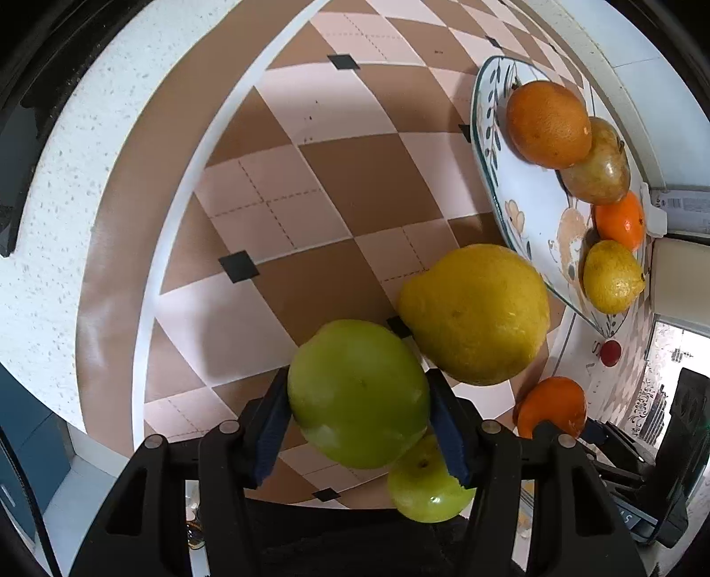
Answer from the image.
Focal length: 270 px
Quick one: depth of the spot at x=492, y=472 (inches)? The depth is 2.1 inches.
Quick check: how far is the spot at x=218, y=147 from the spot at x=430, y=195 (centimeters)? About 10.6 centimeters apart.
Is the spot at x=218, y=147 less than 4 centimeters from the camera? No.
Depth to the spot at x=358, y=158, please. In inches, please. Its depth is about 4.5 inches.
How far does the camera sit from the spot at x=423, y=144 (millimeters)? 122 millimeters.
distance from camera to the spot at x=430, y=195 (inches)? Estimated at 5.1 inches.
